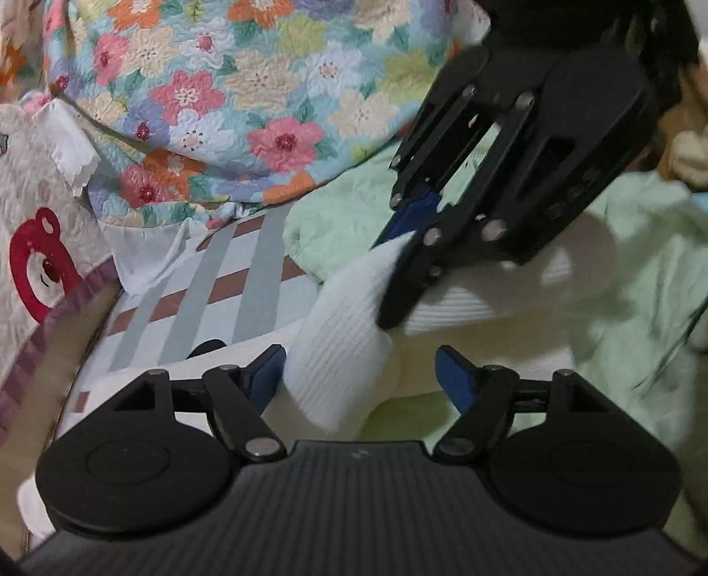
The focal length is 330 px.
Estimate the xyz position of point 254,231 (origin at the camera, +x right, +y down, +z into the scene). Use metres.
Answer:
(-0.207, -0.089, 0.647)

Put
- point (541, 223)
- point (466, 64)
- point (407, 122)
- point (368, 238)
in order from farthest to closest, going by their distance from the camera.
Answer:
point (407, 122) > point (368, 238) > point (466, 64) > point (541, 223)

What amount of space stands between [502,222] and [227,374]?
0.096m

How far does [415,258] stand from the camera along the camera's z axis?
0.114m

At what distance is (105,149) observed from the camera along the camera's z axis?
0.571m

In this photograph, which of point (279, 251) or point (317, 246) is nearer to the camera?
point (317, 246)

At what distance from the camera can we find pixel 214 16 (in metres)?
0.533

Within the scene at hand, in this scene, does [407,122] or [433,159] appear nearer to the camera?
[433,159]

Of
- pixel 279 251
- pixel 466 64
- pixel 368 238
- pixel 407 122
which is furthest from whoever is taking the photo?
pixel 407 122

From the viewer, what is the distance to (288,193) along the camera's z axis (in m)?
0.690

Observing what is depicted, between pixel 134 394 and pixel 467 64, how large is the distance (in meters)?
0.192

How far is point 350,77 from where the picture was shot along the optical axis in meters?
0.661

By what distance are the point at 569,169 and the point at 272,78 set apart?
29.58 inches

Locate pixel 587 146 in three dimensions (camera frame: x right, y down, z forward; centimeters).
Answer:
(6.3, -3.5, 6.9)

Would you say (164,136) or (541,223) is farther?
(164,136)

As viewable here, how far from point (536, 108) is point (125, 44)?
3.012ft

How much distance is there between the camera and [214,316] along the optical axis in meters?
0.458

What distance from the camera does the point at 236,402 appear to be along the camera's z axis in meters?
0.082

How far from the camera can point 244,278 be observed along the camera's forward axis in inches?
20.37

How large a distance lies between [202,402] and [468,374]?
88 millimetres

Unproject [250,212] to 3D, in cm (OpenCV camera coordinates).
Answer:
(-24.2, -14.5, 72.1)

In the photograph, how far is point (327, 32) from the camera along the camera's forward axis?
60.4cm

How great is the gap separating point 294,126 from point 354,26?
281mm
